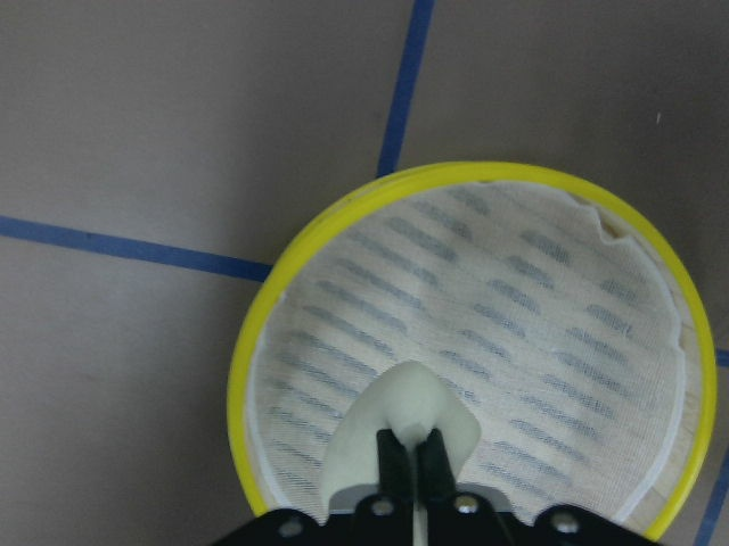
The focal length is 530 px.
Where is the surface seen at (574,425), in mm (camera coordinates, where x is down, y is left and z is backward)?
(82, -109, -280)

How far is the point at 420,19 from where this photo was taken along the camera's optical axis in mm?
264

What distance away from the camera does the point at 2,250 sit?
0.267m

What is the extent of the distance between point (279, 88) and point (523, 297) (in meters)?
0.163

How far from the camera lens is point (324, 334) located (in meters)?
0.266

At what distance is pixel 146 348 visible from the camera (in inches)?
11.05

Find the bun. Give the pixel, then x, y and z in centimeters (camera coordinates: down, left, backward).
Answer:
[393,399], at (4.1, -0.8, -16.9)

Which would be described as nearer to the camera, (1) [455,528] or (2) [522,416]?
(1) [455,528]

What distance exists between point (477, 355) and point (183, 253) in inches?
6.37

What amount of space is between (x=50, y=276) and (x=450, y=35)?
239 millimetres

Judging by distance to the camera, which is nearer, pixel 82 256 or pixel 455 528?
pixel 455 528

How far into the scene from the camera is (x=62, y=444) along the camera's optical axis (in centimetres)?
28.5

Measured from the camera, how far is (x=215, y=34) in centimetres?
25.7

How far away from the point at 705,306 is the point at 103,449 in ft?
1.136

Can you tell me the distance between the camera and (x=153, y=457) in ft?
0.954

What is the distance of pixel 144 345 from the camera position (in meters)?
0.280

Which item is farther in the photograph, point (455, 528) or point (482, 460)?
point (482, 460)

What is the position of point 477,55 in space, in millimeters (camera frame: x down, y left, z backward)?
(-111, -55, -268)
